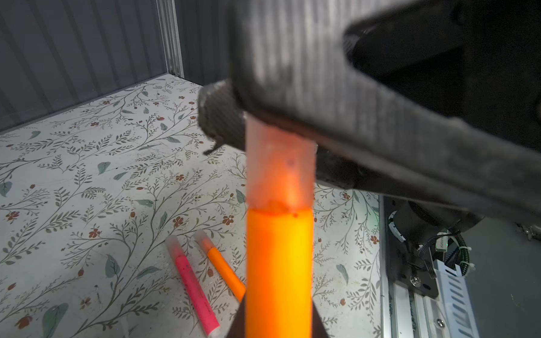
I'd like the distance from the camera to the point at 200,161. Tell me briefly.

Looks like 0.418 m.

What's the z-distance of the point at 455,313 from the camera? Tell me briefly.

I'd estimate 0.282 m.

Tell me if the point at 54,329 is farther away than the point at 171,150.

No

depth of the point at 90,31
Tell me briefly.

The point at 90,31 sits about 0.489 m away.

